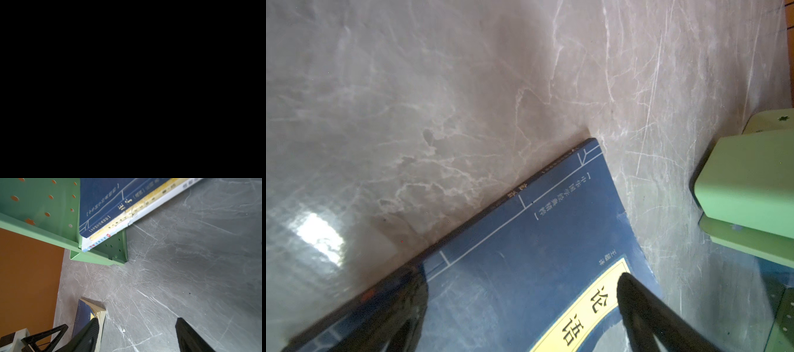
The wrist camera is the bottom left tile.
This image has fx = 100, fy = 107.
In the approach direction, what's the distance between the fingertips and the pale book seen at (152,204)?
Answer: 3.2 centimetres.
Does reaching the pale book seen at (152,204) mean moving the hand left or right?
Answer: Right.
